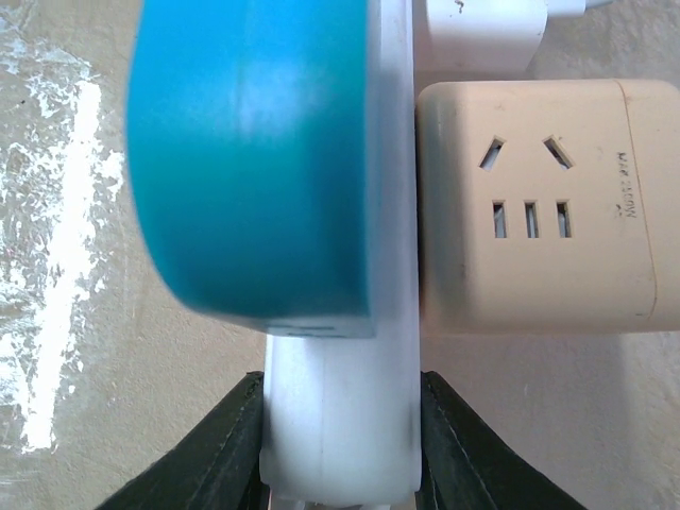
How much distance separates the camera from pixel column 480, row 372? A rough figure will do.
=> I'd say 17 cm.
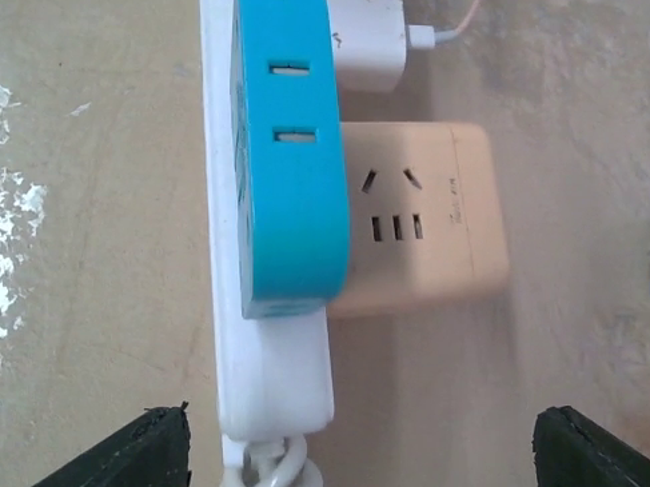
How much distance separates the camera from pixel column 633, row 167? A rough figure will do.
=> I'd say 29 cm.
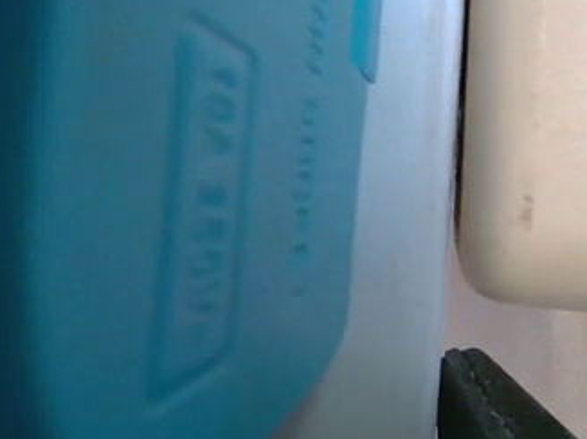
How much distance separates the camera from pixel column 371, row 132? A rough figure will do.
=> I'd say 7 cm.
